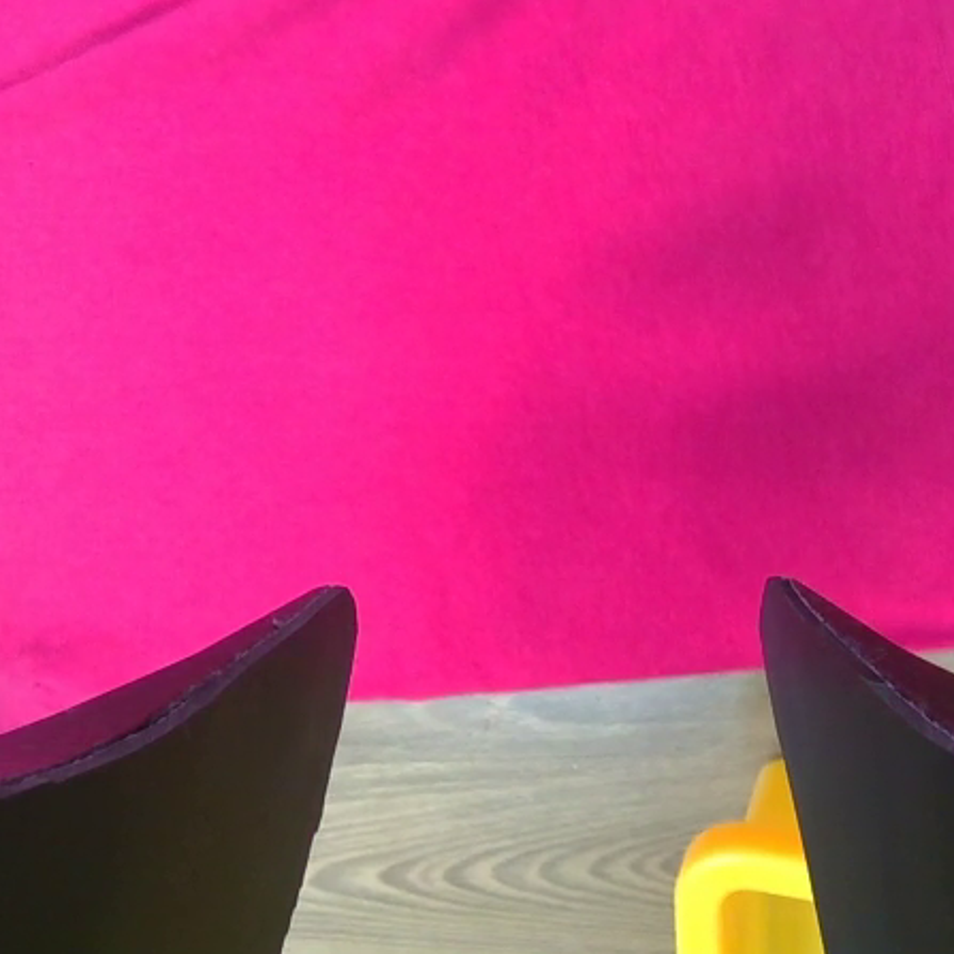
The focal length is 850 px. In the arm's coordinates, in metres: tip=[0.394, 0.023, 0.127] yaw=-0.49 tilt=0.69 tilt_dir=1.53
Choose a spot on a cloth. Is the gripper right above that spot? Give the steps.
Cloth: pixel (541, 310)
Where the gripper would land: (682, 474)
Error right in the picture ≈ -0.041 m
Error up in the picture ≈ 0.045 m
Picture right, in the arm's axes = (cos(yaw), sin(yaw)) = (cos(-0.49), sin(-0.49)) = (0.882, -0.471)
Picture up, in the arm's axes = (-sin(yaw), cos(yaw)) = (0.471, 0.882)
Move = error right · picture right + error up · picture up = -0.041 · (0.882, -0.471) + 0.045 · (0.471, 0.882) = (-0.015, 0.059) m
Goal = tip + move = (0.394, 0.023) + (-0.015, 0.059) = (0.379, 0.082) m
Distance to move = √((-0.015)² + 0.059²) = 0.061 m
Lined up (within 0.02 m)? 0.061 ≥ 0.02, so no
